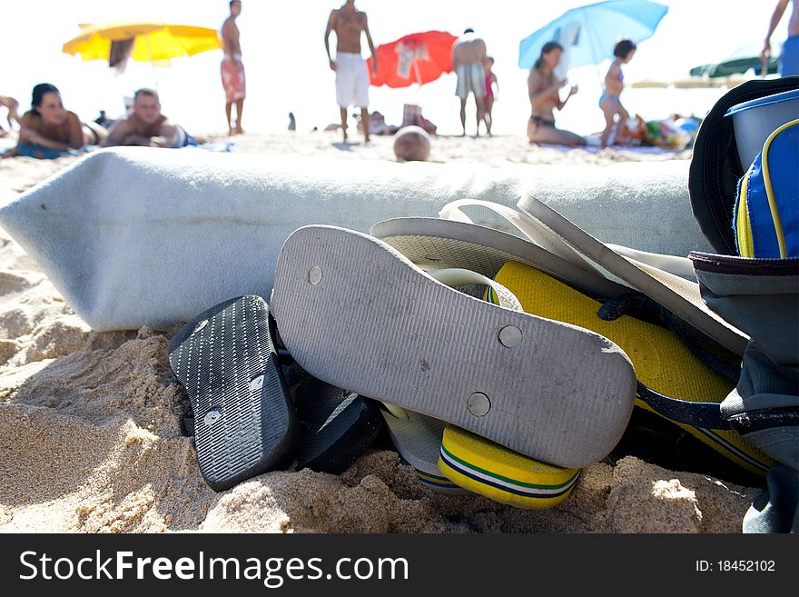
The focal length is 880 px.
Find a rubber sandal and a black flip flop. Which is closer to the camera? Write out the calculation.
Rubber sandal: pixel (448, 349), depth ≈ 59.8 cm
Black flip flop: pixel (234, 392), depth ≈ 68.1 cm
Comparison: 59.8 < 68.1
Answer: rubber sandal
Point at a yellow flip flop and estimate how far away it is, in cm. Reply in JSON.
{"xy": [642, 352], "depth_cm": 68.0}
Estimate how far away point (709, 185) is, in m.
0.71
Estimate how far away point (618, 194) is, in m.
0.85
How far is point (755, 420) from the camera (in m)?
0.55
